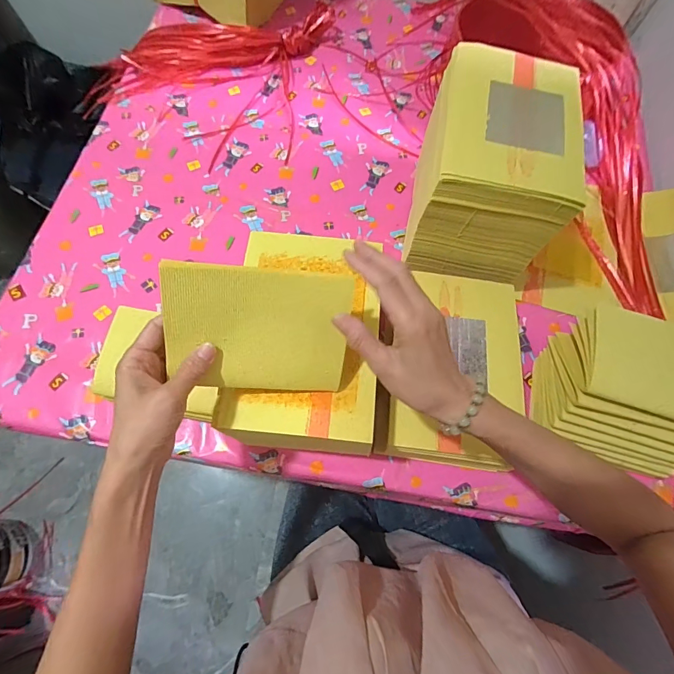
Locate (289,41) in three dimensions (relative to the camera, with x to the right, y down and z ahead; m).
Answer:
(-0.090, -0.555, 0.708)

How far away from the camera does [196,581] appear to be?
1.039 m

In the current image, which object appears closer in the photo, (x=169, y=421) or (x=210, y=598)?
(x=169, y=421)

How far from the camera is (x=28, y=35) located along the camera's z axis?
101.8 cm

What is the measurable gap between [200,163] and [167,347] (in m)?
0.451

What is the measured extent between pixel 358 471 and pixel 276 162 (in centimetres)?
51.9

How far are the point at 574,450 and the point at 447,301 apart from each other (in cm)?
22.6

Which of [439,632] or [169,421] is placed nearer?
[439,632]

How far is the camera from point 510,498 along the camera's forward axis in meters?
0.474

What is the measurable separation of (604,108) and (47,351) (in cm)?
88.8

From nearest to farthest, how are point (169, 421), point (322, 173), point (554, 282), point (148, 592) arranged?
point (169, 421) → point (554, 282) → point (322, 173) → point (148, 592)

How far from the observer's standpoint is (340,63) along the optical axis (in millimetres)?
740

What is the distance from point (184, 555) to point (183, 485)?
0.187m

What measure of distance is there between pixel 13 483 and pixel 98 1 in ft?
4.600

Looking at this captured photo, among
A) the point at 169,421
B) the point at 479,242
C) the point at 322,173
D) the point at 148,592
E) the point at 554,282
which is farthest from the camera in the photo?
the point at 148,592

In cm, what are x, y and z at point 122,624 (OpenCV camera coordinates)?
(-16.5, 22.1, 29.0)

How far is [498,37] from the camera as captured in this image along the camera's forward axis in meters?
0.622

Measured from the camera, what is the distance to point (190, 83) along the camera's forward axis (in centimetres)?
69.4

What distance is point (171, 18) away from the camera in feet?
2.430

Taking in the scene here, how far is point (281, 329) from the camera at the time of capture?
1.095 ft

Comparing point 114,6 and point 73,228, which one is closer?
point 73,228

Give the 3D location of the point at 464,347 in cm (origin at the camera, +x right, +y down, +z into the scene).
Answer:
(15.9, 1.3, 47.1)

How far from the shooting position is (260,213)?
0.612 meters
